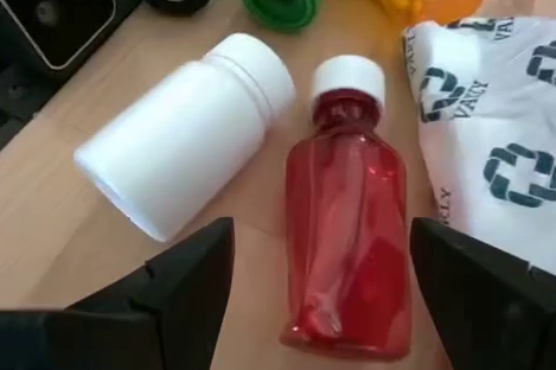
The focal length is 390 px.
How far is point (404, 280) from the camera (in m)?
0.112
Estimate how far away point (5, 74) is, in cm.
15.3
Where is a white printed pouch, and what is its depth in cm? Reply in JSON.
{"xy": [549, 129], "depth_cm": 12.6}
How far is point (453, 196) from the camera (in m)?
0.127
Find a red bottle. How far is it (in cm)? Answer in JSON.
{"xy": [347, 224], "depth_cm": 11.1}
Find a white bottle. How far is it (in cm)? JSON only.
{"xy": [181, 129], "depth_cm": 11.8}
